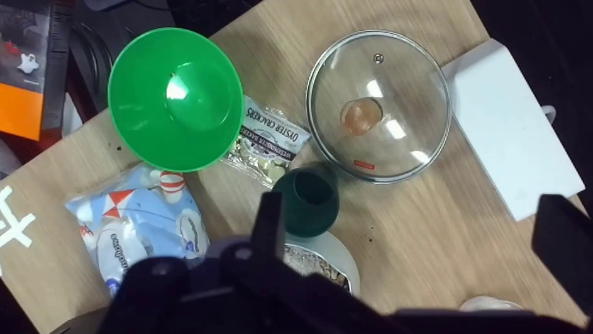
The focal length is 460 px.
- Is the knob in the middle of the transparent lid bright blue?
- No, the knob in the middle of the lid is a brownish orange.
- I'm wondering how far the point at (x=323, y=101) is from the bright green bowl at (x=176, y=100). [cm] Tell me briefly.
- Straight line: 18.4 cm.
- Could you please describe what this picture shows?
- The picture shows a wooden surface seen from above, holding several household items, including a bowl, a cup, a lid and some packages, with dark gripper parts in the foreground.
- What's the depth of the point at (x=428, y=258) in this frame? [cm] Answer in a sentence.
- The point at (x=428, y=258) sits about 57.1 cm away.
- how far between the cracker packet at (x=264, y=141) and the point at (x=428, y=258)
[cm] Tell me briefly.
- About 25.0 cm, straight-line.
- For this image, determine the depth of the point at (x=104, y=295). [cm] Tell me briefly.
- Roughly 66.6 cm from the viewpoint.
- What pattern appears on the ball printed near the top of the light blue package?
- The printed ball has red and white stripes.
